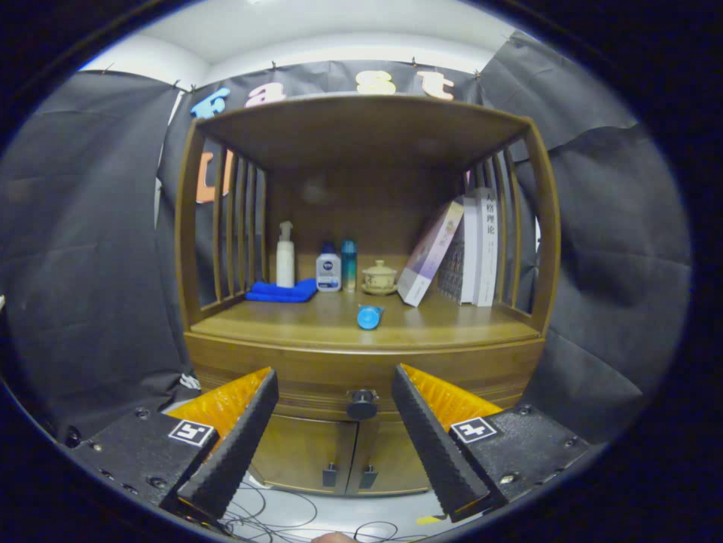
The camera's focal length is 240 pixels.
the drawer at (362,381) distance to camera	27.6 cm
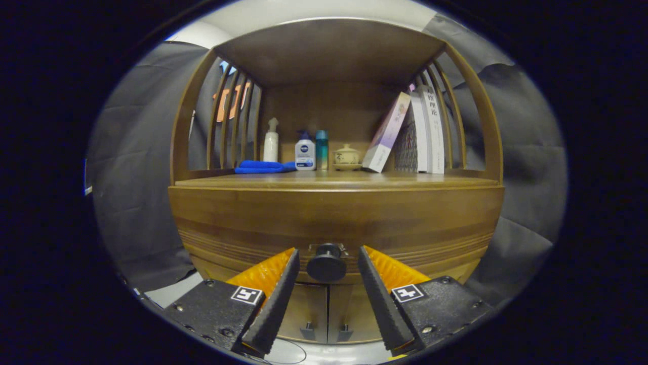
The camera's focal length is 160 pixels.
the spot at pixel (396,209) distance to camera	15.3 cm
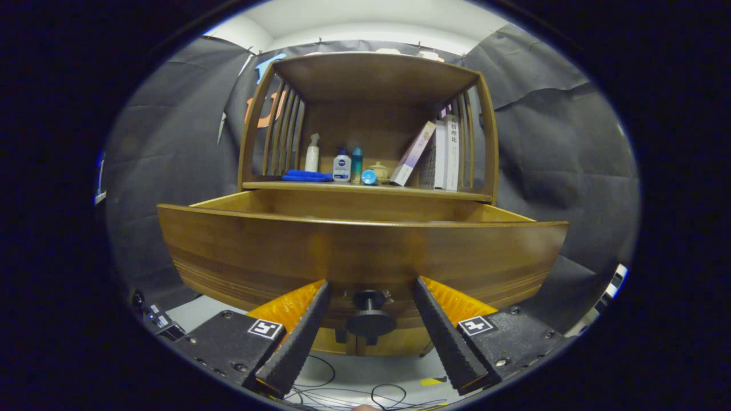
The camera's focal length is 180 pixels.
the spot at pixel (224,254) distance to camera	13.1 cm
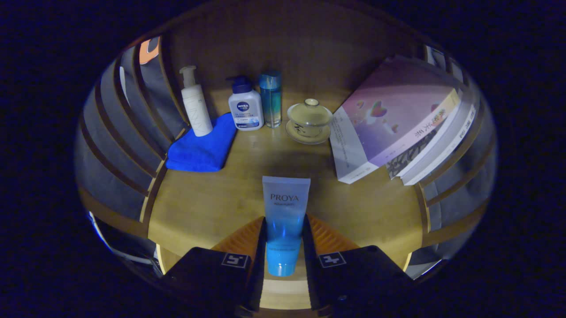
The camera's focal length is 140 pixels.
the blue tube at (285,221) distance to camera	12.1 cm
